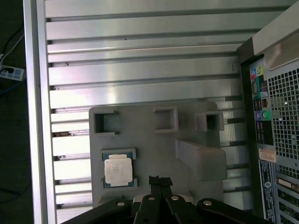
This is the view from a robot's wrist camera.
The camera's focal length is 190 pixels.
please estimate depth for the plate near [149, 137]
I need it in inches. 12.2 in
Along the camera's viewing axis, how much farther is the cpu near [118, 169] than the spot at pixel [280, 41]? I need it in inches. 2.4 in
Measure the plate near [149, 137] to the spot at pixel [56, 11], straight line. I need it in inches. 10.7 in
How far does the spot at pixel [44, 53] lie from the point of view of this shot? I need it in inches. 12.5 in
Determine the distance from the cpu near [118, 169] to the spot at pixel [96, 98]. I need it in inches. 4.9 in
Is the spot at pixel [227, 42] more distant from the camera than 18 in? Return a boolean. false
The spot at pixel [96, 98] — depth? I need it in inches. 12.4 in
